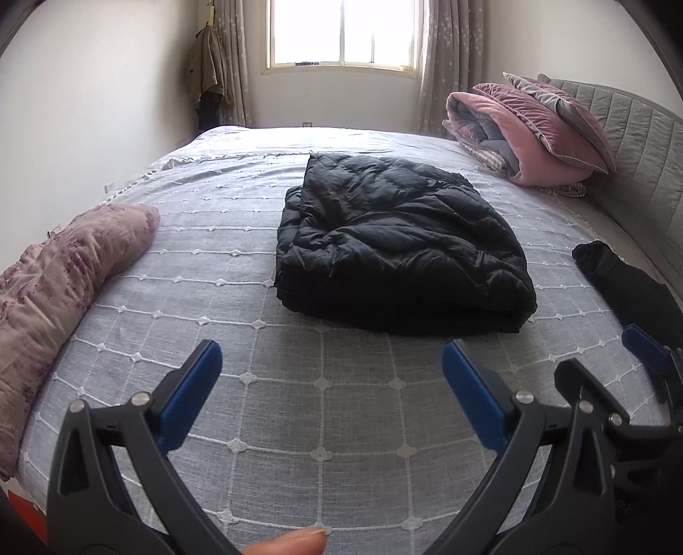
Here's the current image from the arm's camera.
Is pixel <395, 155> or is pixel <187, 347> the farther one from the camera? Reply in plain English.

Farther: pixel <395, 155>

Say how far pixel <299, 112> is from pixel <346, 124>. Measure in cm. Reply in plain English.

Roughly 43.5 cm.

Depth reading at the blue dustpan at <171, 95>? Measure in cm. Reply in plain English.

I can't answer that: there isn't a blue dustpan in the photo.

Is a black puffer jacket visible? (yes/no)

Yes.

